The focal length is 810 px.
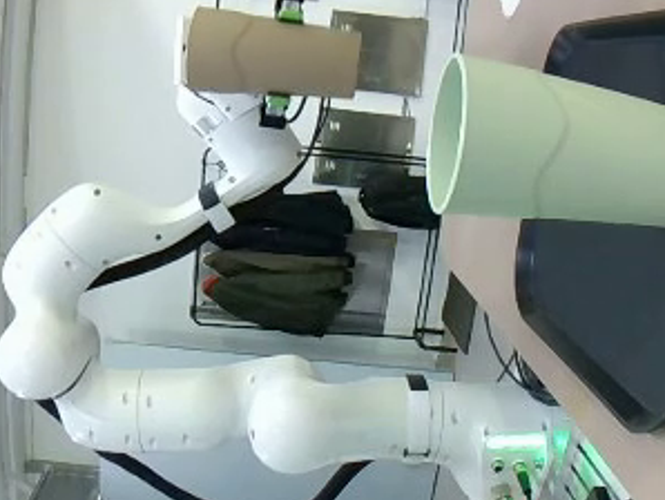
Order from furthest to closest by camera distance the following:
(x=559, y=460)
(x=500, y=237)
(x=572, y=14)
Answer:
(x=559, y=460) > (x=500, y=237) > (x=572, y=14)

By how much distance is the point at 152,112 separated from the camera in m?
4.480

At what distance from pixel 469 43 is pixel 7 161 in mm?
3866

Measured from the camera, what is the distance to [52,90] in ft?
14.743

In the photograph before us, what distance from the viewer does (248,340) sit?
4.488 metres

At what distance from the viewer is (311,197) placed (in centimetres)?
422.9

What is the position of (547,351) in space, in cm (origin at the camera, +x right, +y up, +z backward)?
(18.7, -8.5, -68.1)

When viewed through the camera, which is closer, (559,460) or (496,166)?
(496,166)

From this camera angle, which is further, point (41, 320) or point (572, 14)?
point (41, 320)

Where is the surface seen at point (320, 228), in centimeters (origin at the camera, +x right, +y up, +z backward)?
(-6.2, 11.2, -419.1)

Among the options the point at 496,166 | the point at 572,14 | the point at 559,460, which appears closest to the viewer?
the point at 496,166

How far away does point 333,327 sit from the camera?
450.8 centimetres

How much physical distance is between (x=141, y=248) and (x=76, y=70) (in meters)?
3.789

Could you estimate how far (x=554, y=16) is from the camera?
0.738 m

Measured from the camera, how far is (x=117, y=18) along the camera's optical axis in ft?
14.550

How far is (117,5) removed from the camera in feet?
14.529

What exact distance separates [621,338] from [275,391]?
50.6 centimetres

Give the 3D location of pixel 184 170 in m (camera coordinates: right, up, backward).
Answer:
(-0.828, 0.456, -4.500)

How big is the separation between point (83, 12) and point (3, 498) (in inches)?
121.66

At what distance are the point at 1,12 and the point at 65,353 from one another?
3.791 m

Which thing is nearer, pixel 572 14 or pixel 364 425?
pixel 572 14

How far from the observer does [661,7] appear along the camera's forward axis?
20.15 inches

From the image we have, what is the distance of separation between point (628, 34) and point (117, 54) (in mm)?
4267
